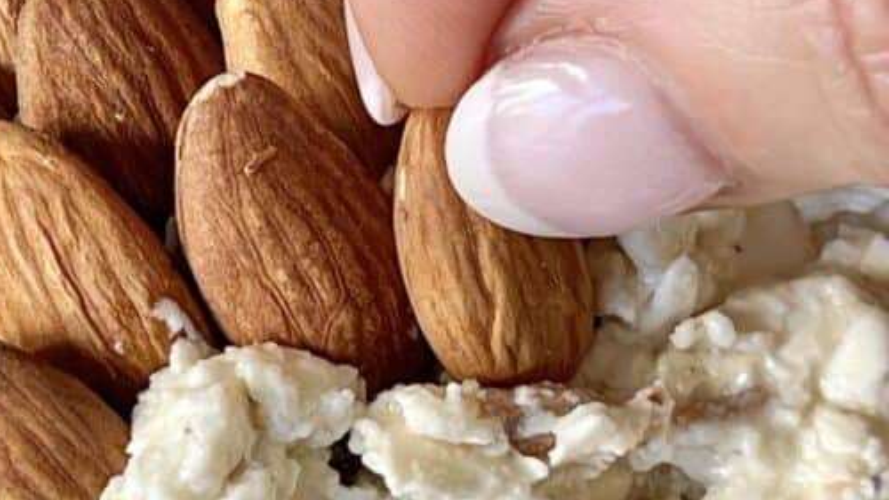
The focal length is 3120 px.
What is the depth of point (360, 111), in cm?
20.6
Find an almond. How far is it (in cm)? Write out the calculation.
Position in the image: (290, 232)
Edge pixels: (200, 95), (384, 385)
Size in pixels = sqrt((384 - 200)**2 + (385 - 95)**2) = 343 px
True size ~ 2.2 cm
Depth = focal length * true size / size in pixels = 3120 * 2.2 / 343 = 20.0 cm
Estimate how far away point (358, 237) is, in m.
0.200
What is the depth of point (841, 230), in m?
0.209
